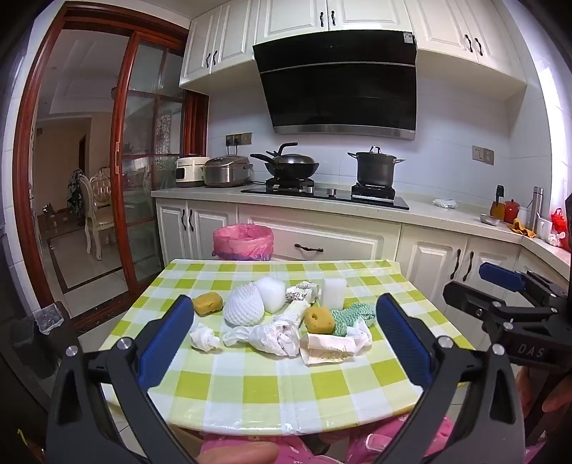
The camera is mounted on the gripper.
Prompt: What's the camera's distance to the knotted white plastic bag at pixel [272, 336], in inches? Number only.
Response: 13.9

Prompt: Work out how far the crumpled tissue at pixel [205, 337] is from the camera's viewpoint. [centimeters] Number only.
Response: 35.4

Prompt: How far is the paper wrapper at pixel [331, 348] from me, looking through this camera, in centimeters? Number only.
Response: 33.8

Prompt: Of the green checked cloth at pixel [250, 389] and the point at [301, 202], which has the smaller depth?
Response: green checked cloth at pixel [250, 389]

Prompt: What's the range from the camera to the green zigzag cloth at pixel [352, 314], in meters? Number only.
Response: 0.433

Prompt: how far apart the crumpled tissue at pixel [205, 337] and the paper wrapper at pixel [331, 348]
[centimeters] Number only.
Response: 22.6

